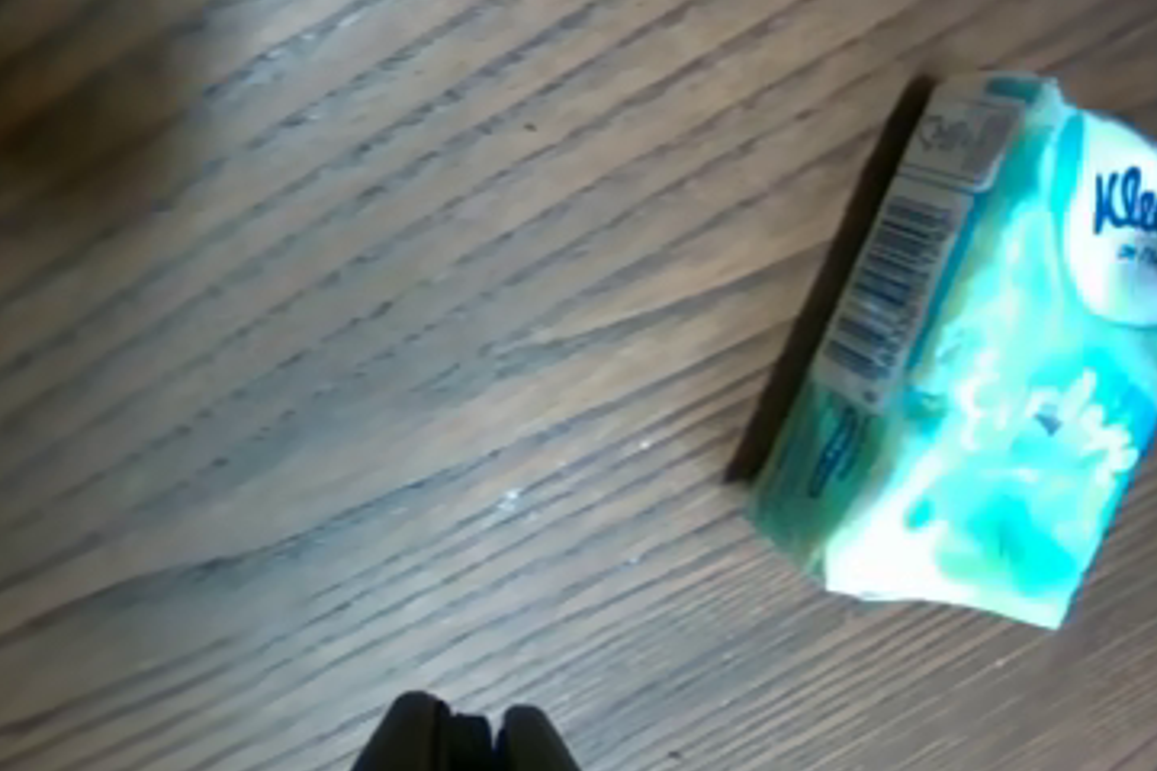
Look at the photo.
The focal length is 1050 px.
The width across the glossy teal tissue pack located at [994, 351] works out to 56 mm.
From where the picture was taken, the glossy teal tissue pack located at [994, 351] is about 147 mm away.
